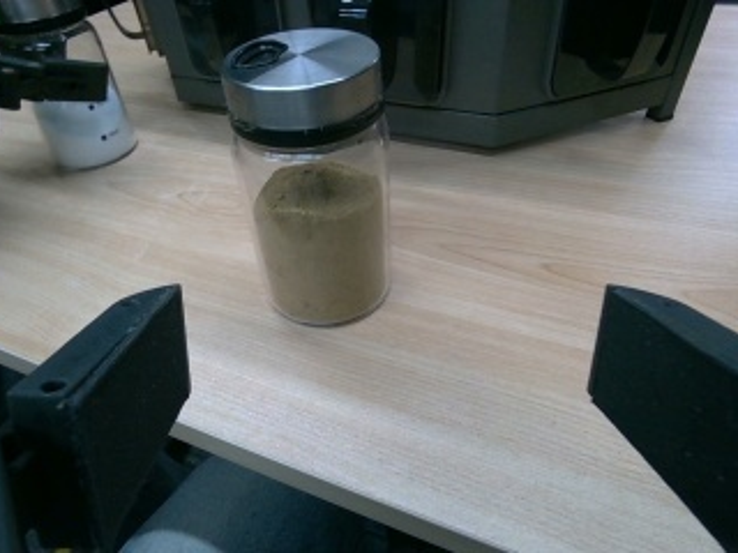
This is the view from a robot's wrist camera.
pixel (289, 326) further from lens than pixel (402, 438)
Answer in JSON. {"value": true}
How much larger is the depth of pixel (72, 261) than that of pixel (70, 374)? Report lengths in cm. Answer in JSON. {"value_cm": 22.0}
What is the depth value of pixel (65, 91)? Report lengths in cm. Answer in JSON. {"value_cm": 32.0}
